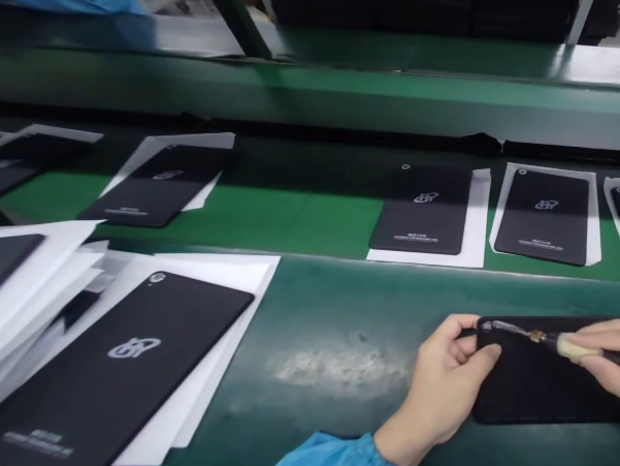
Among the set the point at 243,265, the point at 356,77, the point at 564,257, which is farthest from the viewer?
the point at 356,77

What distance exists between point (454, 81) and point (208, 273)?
0.686 meters

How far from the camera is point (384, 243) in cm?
45.9

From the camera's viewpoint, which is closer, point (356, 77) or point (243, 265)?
point (243, 265)

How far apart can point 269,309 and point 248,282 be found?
0.051 m

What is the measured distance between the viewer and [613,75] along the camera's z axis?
0.553 metres

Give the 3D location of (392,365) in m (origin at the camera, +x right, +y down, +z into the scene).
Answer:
(0.083, 0.185, 0.365)

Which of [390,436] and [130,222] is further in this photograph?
[130,222]

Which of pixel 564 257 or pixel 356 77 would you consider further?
pixel 356 77

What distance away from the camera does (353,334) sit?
1.311ft

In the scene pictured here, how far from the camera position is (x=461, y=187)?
47.6cm

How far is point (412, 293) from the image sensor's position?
398 mm

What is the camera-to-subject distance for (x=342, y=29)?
994 millimetres

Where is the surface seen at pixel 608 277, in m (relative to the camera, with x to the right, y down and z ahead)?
(0.358, 0.087, 0.318)

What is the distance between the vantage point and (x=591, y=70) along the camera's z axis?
604 millimetres

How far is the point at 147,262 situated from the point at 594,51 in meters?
1.245

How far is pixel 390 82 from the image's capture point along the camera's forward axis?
0.712 m

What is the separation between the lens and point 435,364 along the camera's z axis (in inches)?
11.53

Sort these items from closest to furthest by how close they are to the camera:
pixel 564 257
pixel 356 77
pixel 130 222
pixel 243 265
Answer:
pixel 564 257, pixel 243 265, pixel 130 222, pixel 356 77

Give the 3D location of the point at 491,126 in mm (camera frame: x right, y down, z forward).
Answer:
(312, -262, 528)

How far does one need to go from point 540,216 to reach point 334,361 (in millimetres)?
351

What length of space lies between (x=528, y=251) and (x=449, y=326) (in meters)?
0.175

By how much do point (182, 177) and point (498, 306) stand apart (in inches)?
21.98
